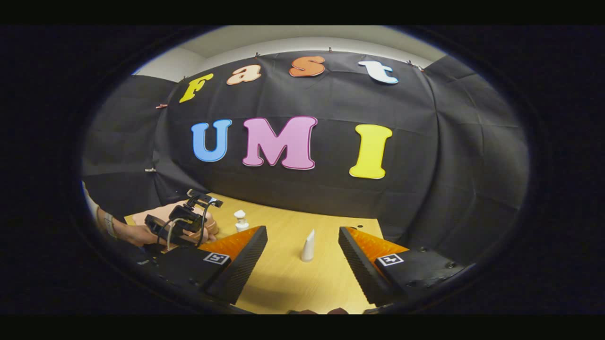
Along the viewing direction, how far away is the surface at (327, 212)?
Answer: Roughly 74.4 cm.
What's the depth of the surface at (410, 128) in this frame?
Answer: Roughly 49.4 cm.
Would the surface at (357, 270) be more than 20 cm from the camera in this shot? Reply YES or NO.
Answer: NO
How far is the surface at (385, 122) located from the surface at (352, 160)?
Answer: That's roughly 27.9 cm.
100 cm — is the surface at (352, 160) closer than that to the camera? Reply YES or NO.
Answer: YES
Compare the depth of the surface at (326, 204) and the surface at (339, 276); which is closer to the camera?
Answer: The surface at (339, 276) is closest.
